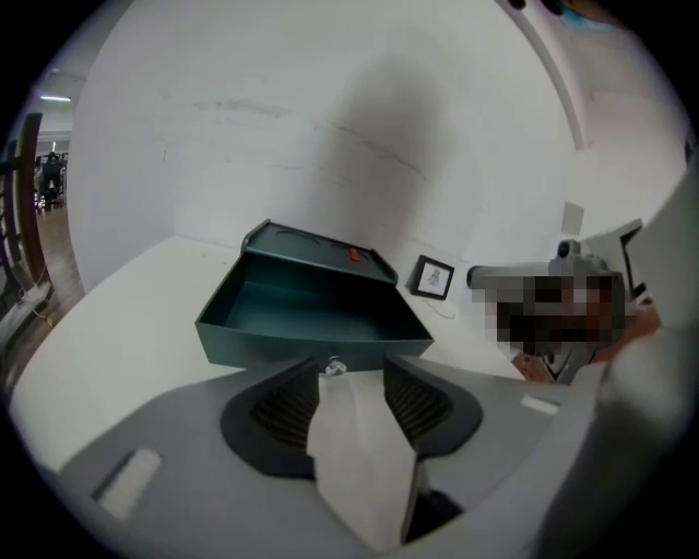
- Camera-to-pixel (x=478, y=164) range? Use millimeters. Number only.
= 331
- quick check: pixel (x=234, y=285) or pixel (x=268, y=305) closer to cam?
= pixel (x=234, y=285)
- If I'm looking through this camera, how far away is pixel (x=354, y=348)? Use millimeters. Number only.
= 144
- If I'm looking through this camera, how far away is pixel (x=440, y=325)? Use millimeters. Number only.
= 344
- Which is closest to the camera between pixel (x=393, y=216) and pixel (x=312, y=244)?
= pixel (x=312, y=244)
